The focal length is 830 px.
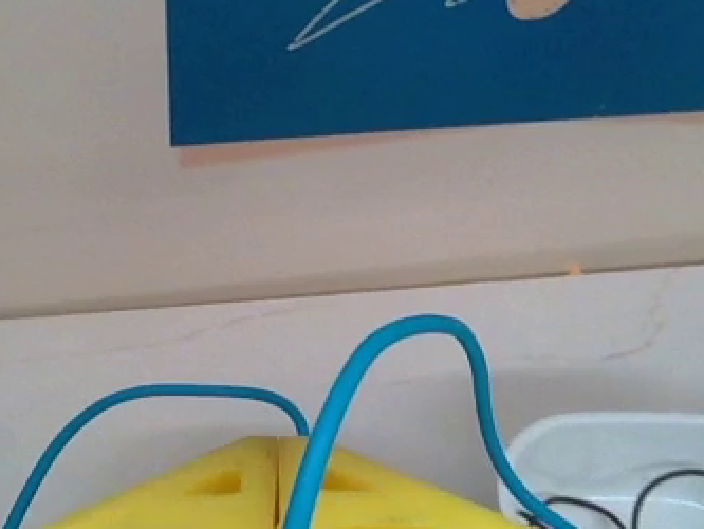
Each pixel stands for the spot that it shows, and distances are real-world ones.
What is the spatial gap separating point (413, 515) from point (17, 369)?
45.2 centimetres

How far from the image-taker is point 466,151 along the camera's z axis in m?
0.490

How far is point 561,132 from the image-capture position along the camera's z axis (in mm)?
497

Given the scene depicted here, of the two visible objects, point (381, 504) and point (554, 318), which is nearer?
point (381, 504)

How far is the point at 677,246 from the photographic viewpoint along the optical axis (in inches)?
23.96

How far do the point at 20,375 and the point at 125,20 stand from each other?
0.225 m

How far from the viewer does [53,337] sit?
1.627 feet

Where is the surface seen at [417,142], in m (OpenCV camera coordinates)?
(0.037, -0.070, 0.475)

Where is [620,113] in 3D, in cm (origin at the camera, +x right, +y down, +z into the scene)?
(15.6, -8.9, 49.6)

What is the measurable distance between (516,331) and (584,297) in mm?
60

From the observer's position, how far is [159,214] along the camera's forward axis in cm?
47.0

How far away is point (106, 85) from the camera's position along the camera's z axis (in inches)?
15.56

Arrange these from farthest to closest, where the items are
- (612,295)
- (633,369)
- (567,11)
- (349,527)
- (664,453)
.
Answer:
1. (612,295)
2. (633,369)
3. (664,453)
4. (567,11)
5. (349,527)

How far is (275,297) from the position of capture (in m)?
0.547

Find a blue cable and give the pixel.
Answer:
(358, 367)

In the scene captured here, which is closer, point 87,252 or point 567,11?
point 567,11

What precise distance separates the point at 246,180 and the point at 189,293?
0.099m

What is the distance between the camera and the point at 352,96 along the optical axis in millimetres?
438
